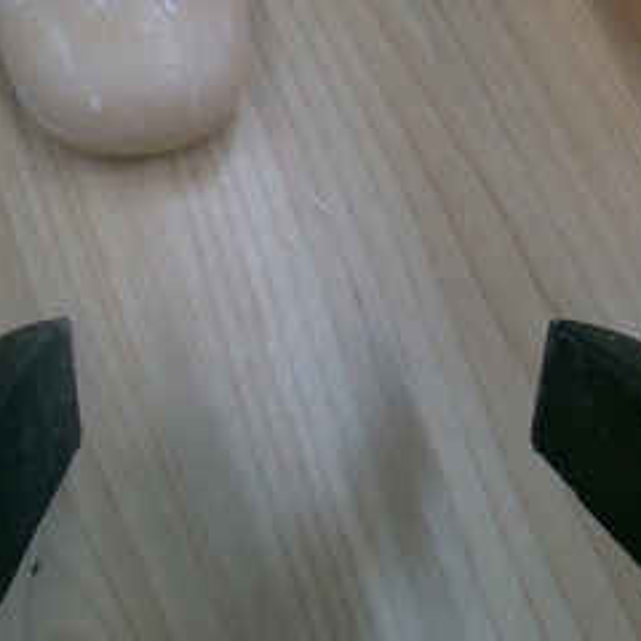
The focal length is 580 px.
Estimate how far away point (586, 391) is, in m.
0.082
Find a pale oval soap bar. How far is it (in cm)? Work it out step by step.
Pixel: (126, 68)
Opposite edges: (9, 77), (244, 77)
Apparent size = 244 − 9 = 235 px
True size ≈ 5.4 cm
Distance = focal length × true size / apparent size = 580 × 5.4 / 235 = 13.3 cm
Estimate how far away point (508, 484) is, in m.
0.129
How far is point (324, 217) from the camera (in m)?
0.142
